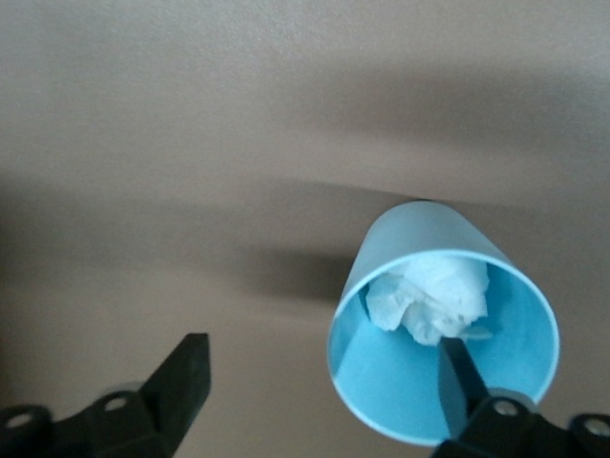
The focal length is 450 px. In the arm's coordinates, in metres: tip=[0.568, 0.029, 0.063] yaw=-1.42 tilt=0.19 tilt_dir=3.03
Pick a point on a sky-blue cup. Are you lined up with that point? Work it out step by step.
Sky-blue cup: pixel (383, 371)
Spot straight below the gripper: (338, 282)
Gap right in the picture ≈ 0.022 m
Gap up in the picture ≈ -0.007 m
Picture right, in the arm's axes = (cos(yaw), sin(yaw)) = (cos(-1.42), sin(-1.42)) = (0.150, -0.989)
Picture up, in the arm's axes = (-sin(yaw), cos(yaw)) = (0.989, 0.150)
Move = gap right · picture right + gap up · picture up = 0.022 · (0.150, -0.989) + (-0.007) · (0.989, 0.150) = (-0.004, -0.023) m
Goal = tip + move = (0.568, 0.029) + (-0.004, -0.023) = (0.564, 0.006) m
Length of the move = √((-0.004)² + (-0.023)²) = 0.023 m
Lined up (within 0.02 m)? 0.023 ≥ 0.02, so no
